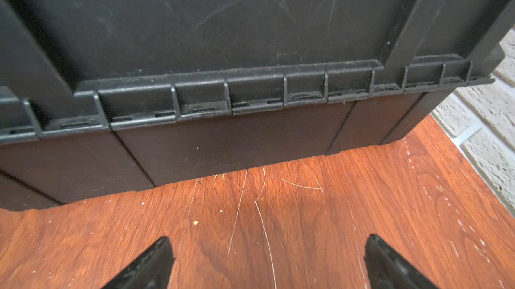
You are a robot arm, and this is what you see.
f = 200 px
left-right and up-down from the gripper's centerline to the black toolbox near (175,73) ... 48 millimeters left / 71 millimeters up
the black toolbox near (175,73) offset from the jaw tips along pointing direction ... 36 millimeters
